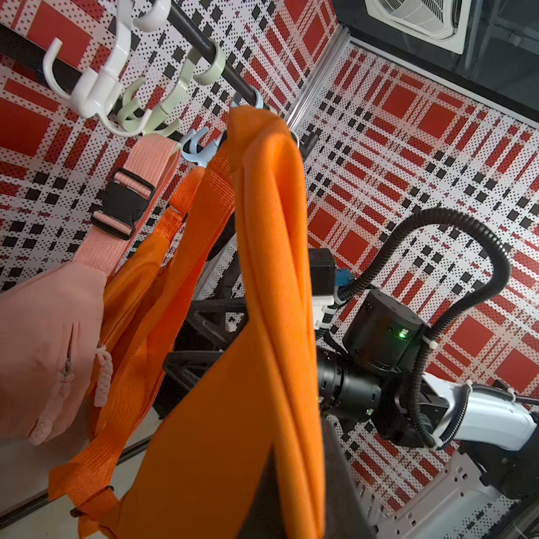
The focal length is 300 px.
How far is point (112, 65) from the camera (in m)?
0.258
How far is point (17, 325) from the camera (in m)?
0.310
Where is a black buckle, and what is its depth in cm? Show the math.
Position in the image: (125, 206)
Endpoints: (109, 233), (137, 175)
Span in the image = √((137 − 109)² + (233 − 175)²) = 64 px
Physical span ≈ 6.7 cm
Distance from the camera = focal length × physical span / span in the image = 300 × 6.7 / 64 = 31.4 cm
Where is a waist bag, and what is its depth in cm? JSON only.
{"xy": [8, 367], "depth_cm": 31.2}
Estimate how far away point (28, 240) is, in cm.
58.7
